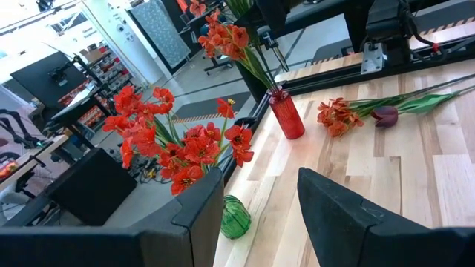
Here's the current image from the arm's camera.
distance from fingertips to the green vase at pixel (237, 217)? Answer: That's about 35.8 cm.
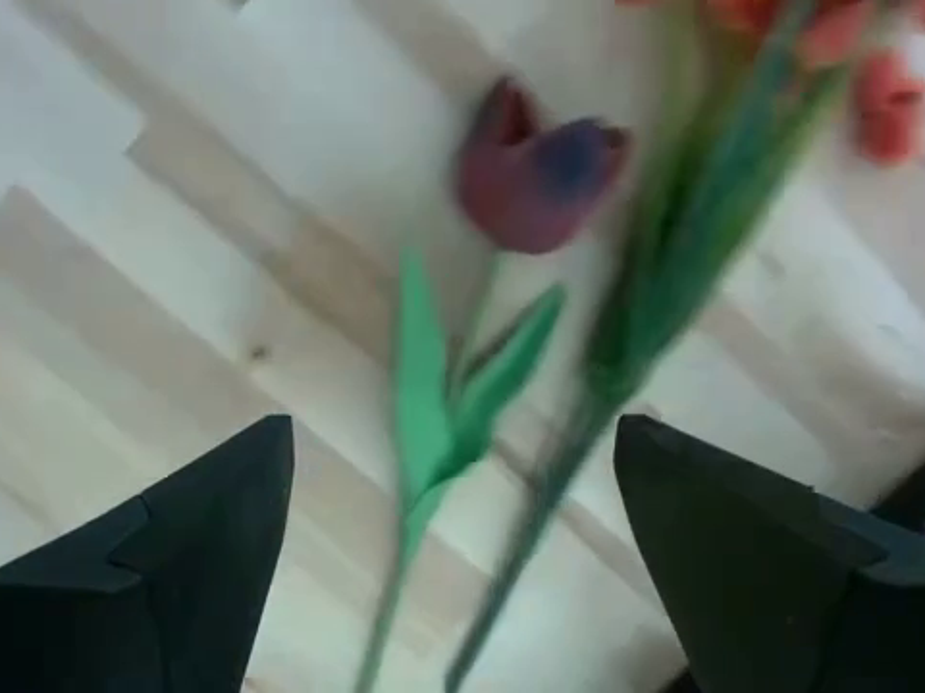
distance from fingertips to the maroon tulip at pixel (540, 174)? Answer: That's about 9.5 cm.
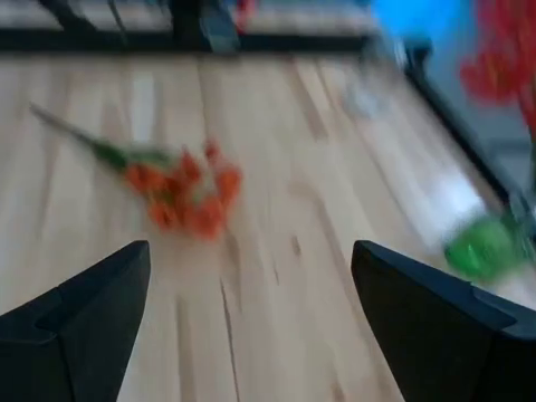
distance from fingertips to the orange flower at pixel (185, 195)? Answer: That's about 26.7 cm.
